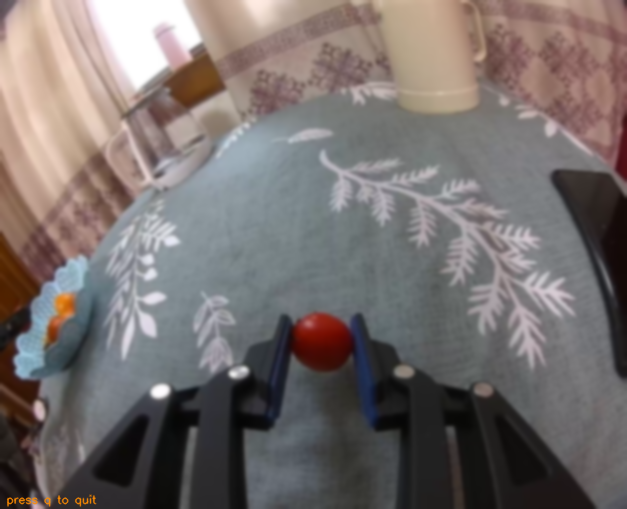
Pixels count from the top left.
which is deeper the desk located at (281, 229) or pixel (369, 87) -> Pixel (369, 87)
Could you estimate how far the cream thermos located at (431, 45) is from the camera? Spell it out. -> Eight inches
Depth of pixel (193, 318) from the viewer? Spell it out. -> Seven inches
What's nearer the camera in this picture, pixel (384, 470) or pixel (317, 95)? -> Pixel (384, 470)
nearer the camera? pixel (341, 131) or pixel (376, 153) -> Pixel (376, 153)
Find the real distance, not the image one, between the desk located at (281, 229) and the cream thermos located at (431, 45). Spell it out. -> Eleven inches
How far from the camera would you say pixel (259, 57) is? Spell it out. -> Eighteen inches
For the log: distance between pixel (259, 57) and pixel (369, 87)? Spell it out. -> Ten inches
